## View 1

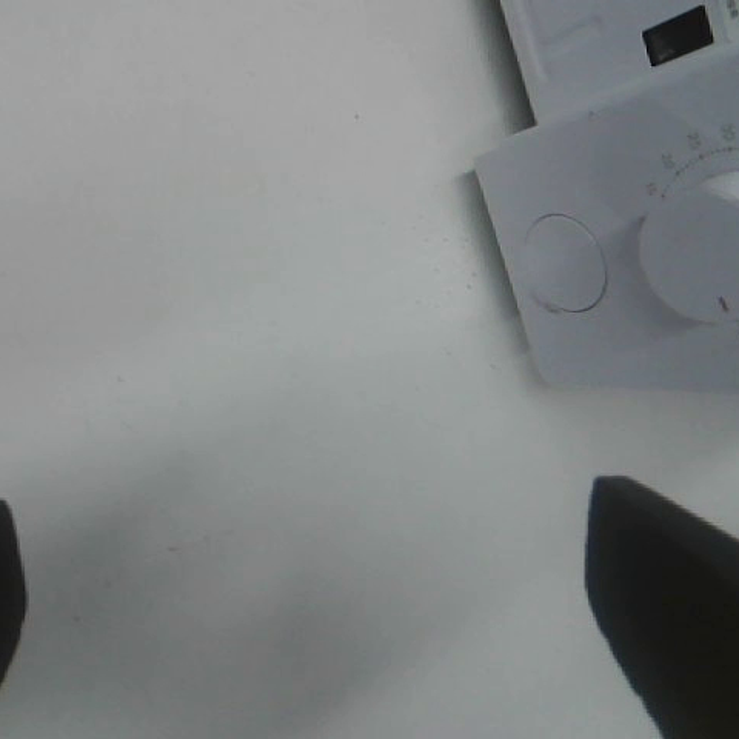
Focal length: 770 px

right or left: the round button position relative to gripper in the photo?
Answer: Right.
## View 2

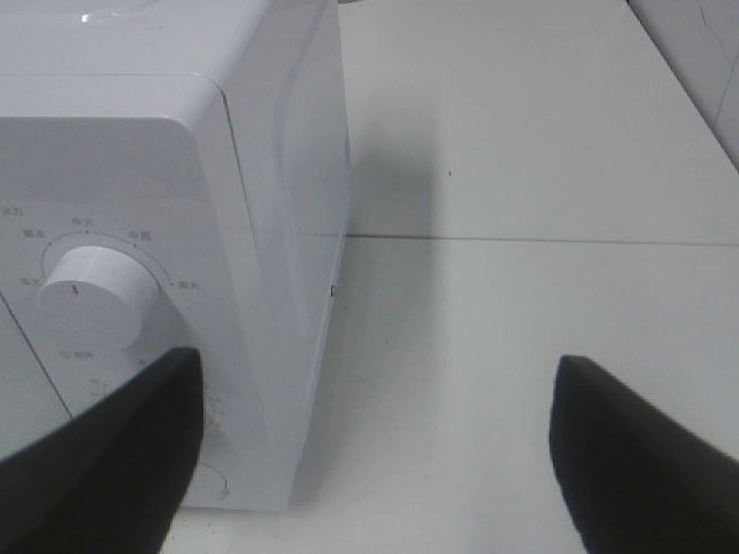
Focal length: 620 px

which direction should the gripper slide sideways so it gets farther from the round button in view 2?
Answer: Right.
